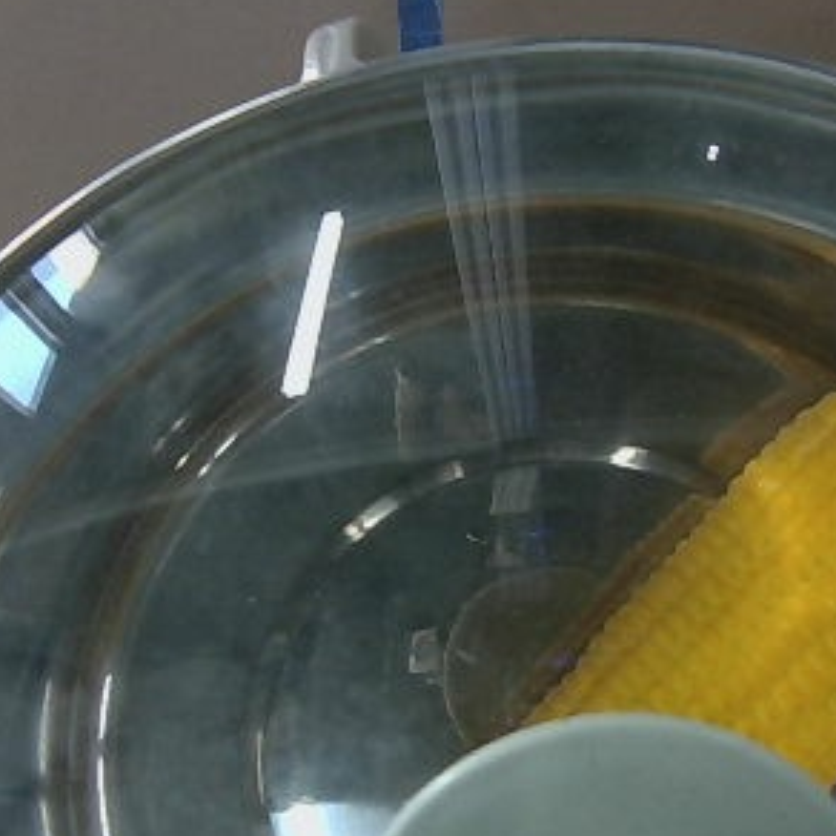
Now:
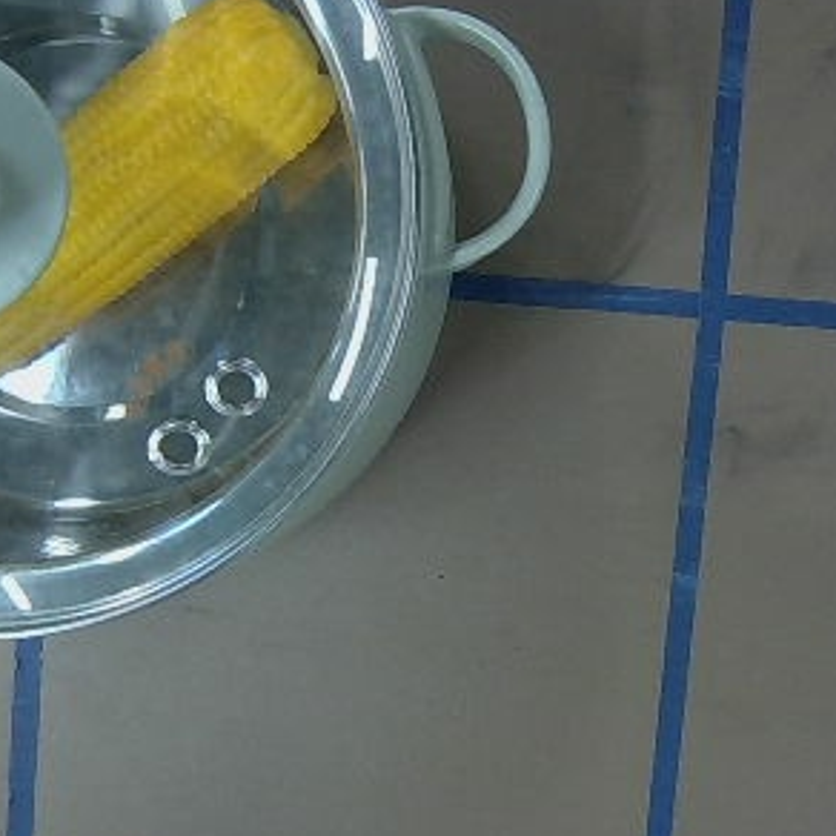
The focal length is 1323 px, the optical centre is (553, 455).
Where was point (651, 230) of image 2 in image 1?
out of view
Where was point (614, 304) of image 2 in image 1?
out of view
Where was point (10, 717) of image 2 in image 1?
out of view
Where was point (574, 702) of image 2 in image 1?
out of view
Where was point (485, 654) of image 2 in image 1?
out of view
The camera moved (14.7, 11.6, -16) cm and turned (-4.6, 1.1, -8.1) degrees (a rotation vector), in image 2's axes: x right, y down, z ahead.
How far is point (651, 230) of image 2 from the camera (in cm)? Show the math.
Match in image 1: out of view, so can't triangulate
Estimated depth: about 48.8 cm
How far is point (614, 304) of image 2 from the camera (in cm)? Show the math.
Match in image 1: out of view, so can't triangulate
Estimated depth: about 49.1 cm
